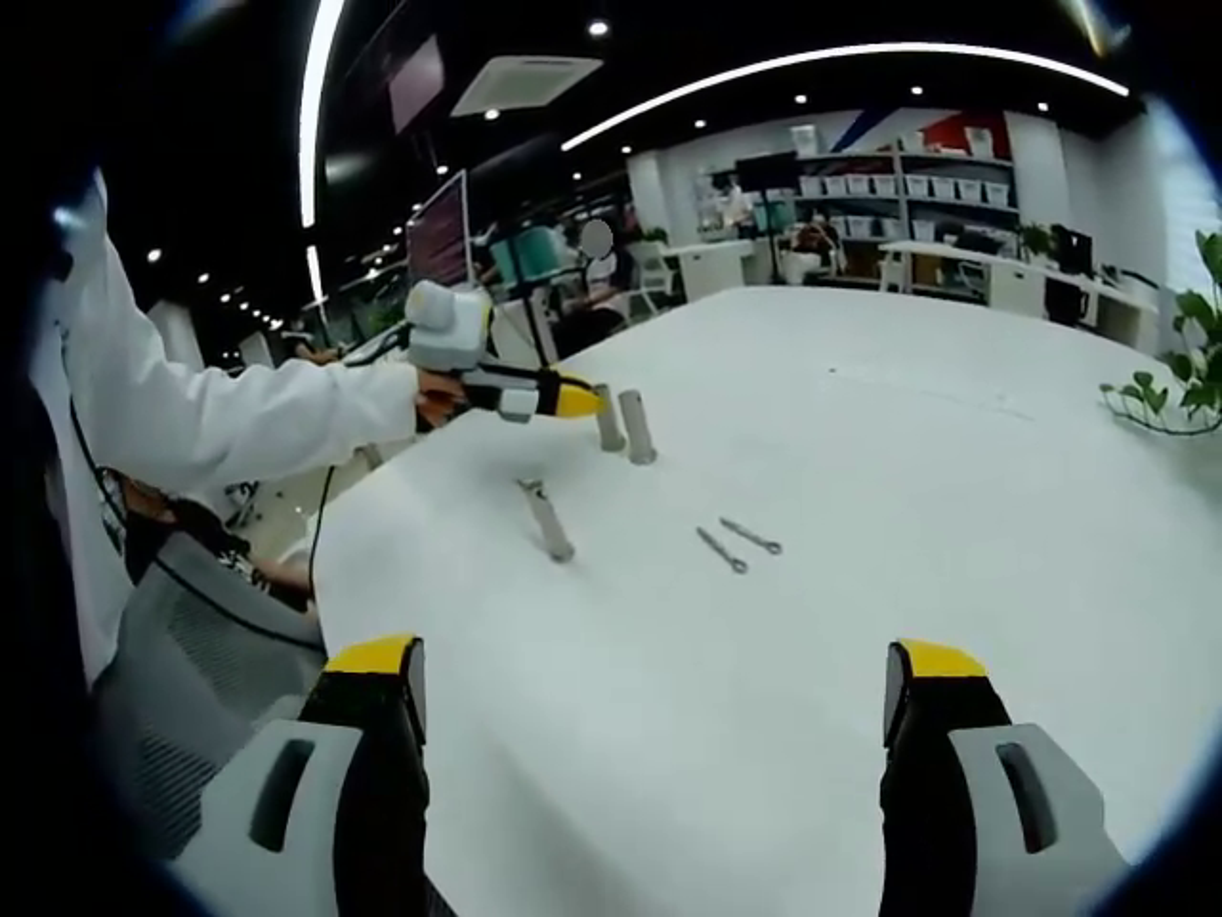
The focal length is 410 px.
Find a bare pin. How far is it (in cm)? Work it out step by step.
Position in the image: (636, 425)
Edges: (630, 391), (644, 464)
Size in pixels = √((644 − 630)² + (464 − 391)²) = 74 px
Physical size ≈ 6.7 cm
Distance from the camera = focal length × physical size / size in pixels = 410 × 6.7 / 74 = 37.1 cm
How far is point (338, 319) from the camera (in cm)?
373.8
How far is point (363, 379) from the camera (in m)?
0.29
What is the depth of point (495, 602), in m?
0.26
